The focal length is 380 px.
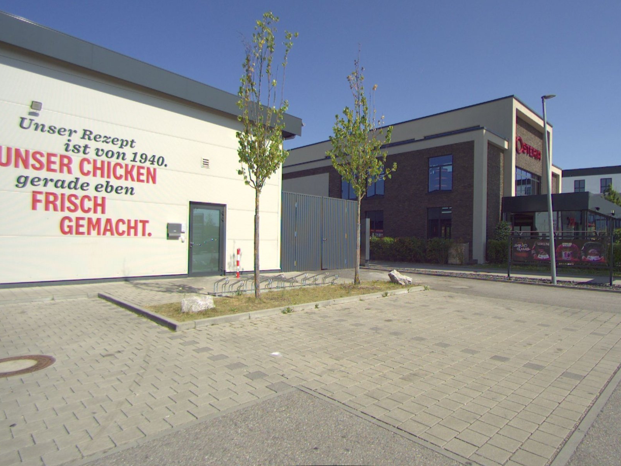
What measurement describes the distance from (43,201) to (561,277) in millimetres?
15798

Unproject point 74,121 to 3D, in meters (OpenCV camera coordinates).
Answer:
(-6.07, -2.76, 10.30)

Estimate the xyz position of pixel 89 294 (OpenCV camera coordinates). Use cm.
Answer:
(-488, 131, 879)

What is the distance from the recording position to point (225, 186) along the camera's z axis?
13221 mm

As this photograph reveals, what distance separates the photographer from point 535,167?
1051 inches

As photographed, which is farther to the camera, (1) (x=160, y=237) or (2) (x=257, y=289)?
(1) (x=160, y=237)

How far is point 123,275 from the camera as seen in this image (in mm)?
11139

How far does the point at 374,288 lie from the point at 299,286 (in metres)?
1.90

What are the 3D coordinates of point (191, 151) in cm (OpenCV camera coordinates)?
(-373, -247, 1240)

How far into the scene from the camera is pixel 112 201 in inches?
430

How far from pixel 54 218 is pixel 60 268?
1.22m

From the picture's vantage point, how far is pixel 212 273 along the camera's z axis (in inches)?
511

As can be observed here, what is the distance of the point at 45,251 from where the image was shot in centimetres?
990

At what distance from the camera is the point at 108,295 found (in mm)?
8339

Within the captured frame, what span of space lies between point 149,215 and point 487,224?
1762cm

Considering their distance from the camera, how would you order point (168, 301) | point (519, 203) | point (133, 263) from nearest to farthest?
1. point (168, 301)
2. point (133, 263)
3. point (519, 203)

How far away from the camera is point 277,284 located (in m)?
9.91

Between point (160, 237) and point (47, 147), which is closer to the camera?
point (47, 147)

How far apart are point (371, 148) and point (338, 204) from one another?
680 centimetres

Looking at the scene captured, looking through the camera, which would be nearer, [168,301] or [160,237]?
[168,301]

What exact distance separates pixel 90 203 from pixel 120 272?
1967mm

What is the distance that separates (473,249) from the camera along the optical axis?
20069 millimetres

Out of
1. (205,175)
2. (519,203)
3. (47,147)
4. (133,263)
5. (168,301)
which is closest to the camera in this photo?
(168,301)
